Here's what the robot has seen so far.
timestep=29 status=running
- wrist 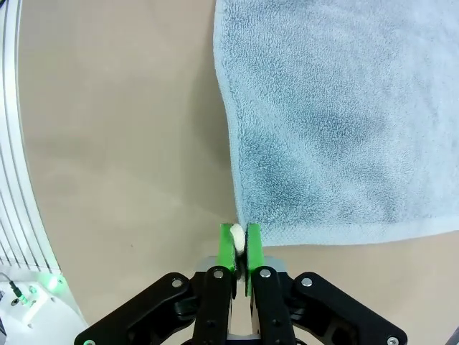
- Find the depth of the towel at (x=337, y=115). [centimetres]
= 16.0
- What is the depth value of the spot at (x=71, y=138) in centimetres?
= 15.8
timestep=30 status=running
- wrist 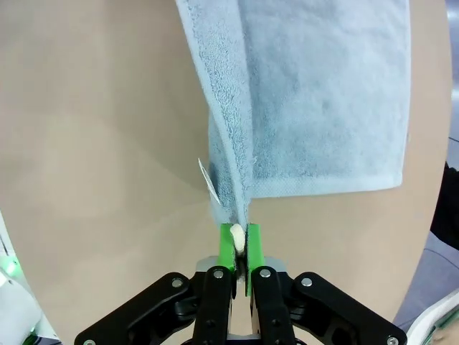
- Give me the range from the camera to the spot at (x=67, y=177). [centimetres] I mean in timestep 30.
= 21.7
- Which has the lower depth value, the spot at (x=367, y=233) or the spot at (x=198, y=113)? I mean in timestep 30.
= spot at (x=198, y=113)
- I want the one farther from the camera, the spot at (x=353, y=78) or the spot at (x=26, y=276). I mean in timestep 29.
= spot at (x=26, y=276)
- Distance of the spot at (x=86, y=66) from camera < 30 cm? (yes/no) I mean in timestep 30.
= yes
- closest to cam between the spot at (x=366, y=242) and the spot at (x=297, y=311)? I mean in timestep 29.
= spot at (x=297, y=311)
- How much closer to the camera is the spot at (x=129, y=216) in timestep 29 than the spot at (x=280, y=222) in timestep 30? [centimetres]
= 9.0
